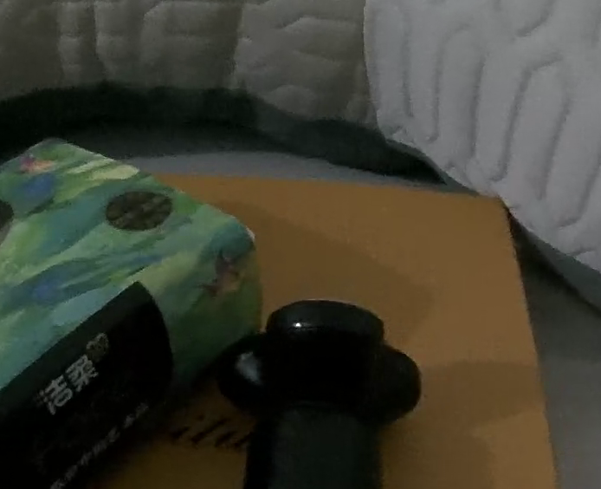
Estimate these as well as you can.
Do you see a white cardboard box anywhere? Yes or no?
no
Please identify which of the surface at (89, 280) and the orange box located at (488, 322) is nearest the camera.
the surface at (89, 280)
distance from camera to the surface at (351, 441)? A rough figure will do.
~13 centimetres
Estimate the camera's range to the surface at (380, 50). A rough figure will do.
~26 centimetres
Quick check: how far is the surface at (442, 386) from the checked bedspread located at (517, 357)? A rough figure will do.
can't see any checked bedspread
